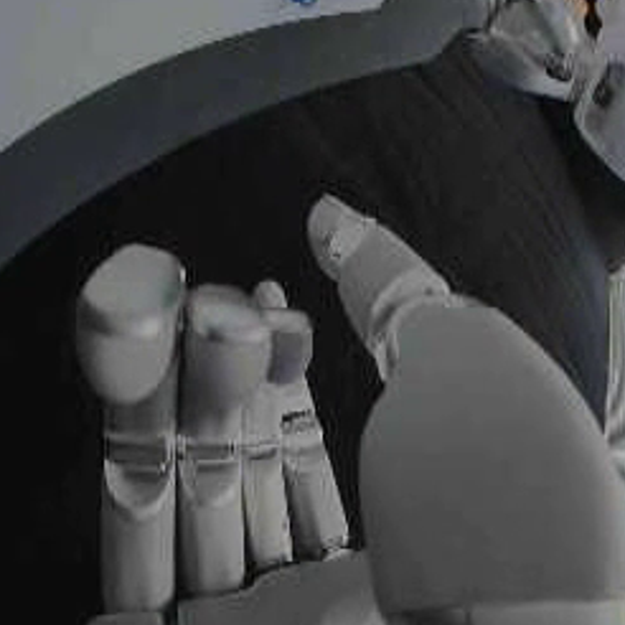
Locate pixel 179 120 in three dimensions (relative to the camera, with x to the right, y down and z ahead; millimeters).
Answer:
(-127, -146, 297)

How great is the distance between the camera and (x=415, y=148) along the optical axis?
3.661ft

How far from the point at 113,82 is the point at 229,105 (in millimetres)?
162

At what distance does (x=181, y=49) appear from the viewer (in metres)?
0.220

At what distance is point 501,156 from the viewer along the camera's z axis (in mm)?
1454

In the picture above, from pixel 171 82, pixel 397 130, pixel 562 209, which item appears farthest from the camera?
pixel 562 209

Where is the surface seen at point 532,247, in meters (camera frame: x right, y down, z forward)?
(1.026, -0.269, 1.401)

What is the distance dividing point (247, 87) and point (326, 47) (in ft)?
0.368

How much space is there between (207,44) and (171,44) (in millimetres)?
40

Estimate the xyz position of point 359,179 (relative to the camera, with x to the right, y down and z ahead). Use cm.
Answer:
(13.0, -30.8, 95.3)

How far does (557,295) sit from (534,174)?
60.4 cm

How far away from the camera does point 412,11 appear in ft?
1.381

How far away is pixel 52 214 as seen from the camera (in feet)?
0.809

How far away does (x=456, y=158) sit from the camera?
1233 millimetres

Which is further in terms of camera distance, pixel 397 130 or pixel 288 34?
pixel 397 130

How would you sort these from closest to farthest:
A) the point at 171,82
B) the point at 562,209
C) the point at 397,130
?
the point at 171,82 → the point at 397,130 → the point at 562,209

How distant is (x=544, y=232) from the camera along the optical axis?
152.5cm

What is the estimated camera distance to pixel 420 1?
0.407 metres

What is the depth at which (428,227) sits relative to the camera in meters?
1.055

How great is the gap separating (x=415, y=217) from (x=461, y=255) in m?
0.218

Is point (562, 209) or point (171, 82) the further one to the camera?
point (562, 209)

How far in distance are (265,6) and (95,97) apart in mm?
141
